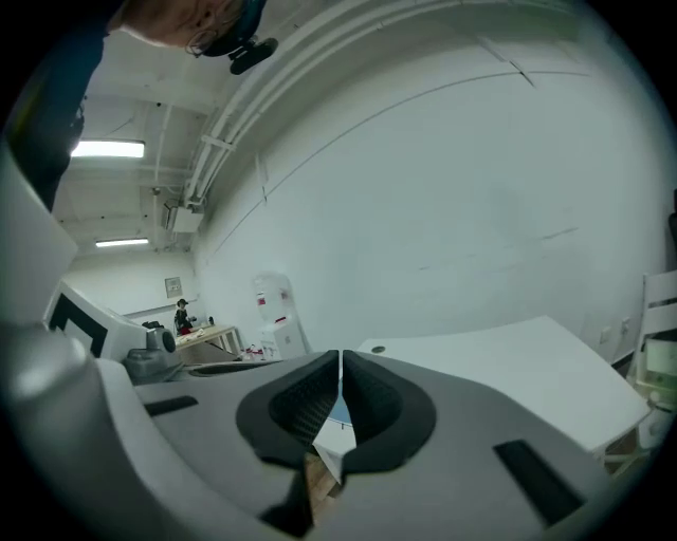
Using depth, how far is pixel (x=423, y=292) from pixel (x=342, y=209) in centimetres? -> 74.9 cm
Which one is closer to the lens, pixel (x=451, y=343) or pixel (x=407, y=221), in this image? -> Pixel (x=451, y=343)
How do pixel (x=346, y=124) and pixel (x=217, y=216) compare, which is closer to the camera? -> Pixel (x=346, y=124)
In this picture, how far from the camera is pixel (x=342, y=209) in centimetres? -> 106.6 cm
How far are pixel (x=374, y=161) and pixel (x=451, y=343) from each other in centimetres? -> 109.0 cm
